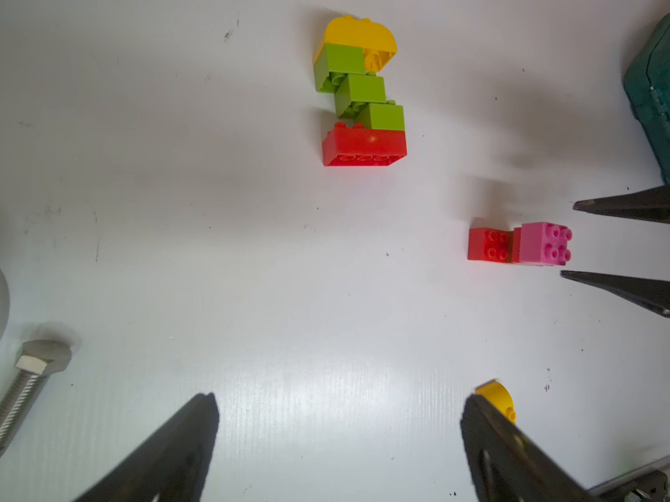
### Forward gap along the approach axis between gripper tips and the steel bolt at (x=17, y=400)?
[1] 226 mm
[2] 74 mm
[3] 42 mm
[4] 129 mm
3

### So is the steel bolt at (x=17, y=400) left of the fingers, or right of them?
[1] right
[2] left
2

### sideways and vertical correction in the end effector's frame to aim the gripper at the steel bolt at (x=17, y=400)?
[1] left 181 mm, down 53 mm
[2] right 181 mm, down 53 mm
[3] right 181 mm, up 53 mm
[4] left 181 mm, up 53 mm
1

